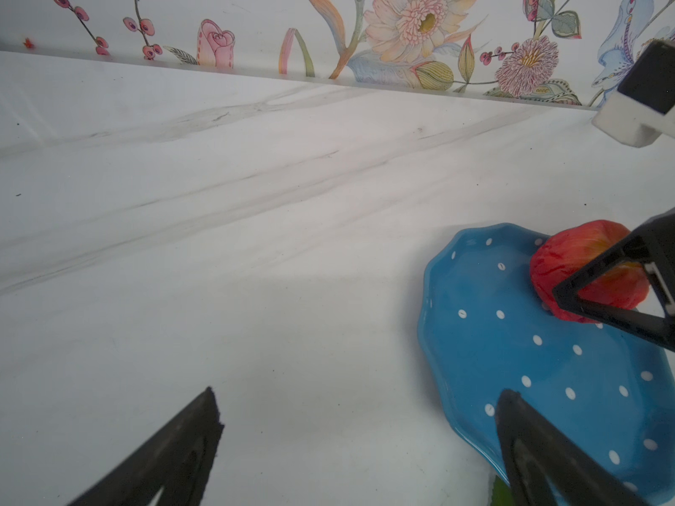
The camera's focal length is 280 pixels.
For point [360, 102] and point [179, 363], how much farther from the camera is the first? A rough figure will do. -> 165 mm
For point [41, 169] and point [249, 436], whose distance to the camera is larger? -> Point [41, 169]
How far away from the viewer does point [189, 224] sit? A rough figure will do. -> 251 mm
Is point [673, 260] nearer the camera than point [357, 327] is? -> Yes
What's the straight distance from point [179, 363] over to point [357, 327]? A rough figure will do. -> 122 mm
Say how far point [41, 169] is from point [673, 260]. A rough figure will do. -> 444 mm
